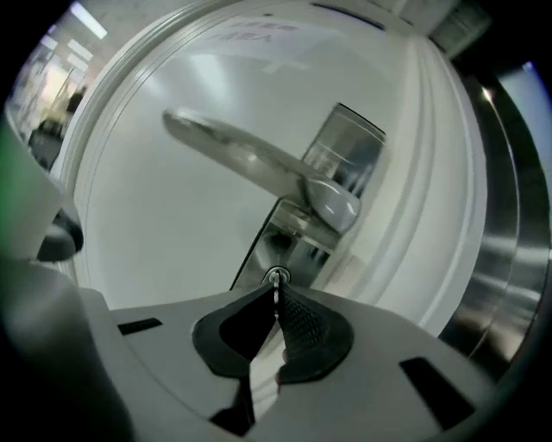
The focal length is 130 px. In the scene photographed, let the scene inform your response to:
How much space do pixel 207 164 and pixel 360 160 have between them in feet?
0.525

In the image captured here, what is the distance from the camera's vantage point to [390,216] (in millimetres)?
95

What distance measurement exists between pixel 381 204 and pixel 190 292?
233mm

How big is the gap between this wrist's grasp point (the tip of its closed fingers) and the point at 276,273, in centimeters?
1.2

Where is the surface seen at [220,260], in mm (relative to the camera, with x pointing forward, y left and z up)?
(128, 61, -42)

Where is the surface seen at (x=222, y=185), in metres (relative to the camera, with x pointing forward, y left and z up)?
(0.125, 0.057, 0.037)

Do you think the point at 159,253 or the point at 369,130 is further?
the point at 159,253

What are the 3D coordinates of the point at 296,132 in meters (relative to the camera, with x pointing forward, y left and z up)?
(0.119, -0.019, 0.092)

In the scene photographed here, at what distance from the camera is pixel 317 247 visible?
113mm

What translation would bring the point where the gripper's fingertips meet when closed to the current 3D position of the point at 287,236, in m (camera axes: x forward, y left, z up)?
(0.008, -0.016, 0.039)

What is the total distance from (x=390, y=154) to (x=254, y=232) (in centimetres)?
17.2

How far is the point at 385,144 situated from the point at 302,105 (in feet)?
0.343

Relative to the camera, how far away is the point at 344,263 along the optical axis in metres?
0.110

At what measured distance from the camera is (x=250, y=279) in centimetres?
12.0

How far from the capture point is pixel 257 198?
125 millimetres

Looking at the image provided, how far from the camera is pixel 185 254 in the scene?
12.9 centimetres

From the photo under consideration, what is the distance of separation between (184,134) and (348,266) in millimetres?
162

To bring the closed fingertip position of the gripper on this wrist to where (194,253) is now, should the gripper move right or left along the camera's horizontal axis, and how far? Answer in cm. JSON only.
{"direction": "left", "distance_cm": 8.6}

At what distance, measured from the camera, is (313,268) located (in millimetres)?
114

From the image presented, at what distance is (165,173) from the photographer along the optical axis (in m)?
0.126

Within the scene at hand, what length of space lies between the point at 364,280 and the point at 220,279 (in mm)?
143

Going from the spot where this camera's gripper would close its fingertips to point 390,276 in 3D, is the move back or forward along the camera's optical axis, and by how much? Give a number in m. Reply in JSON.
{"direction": "back", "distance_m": 0.019}

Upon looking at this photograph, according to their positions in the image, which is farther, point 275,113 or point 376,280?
point 275,113

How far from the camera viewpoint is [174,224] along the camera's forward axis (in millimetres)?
129
